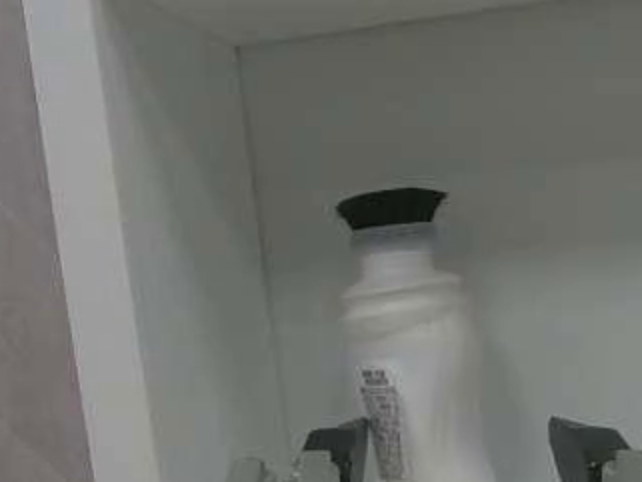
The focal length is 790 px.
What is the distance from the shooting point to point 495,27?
0.258 metres

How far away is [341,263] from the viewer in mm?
277

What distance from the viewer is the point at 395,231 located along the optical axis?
0.729 ft

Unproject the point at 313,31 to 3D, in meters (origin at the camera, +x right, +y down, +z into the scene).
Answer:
(-0.002, -0.069, 0.265)

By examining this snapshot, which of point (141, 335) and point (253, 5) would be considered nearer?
point (141, 335)

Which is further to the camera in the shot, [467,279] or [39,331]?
[39,331]

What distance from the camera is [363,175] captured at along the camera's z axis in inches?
10.76

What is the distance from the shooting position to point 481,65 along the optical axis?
0.854ft

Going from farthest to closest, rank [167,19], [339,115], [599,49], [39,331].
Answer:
[39,331]
[339,115]
[599,49]
[167,19]

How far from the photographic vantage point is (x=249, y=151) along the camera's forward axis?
0.281 meters

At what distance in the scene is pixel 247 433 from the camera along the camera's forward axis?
0.821ft

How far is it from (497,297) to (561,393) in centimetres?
3.9

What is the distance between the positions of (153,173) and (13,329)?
146 millimetres

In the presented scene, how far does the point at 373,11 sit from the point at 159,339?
0.394 ft

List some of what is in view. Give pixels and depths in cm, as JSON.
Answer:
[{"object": "black cap", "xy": [393, 209], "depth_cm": 22.1}]

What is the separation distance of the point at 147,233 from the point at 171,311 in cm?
2.2

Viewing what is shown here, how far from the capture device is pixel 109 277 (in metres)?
0.194

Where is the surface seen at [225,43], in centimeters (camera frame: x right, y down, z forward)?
(-3.1, -6.6, 27.0)
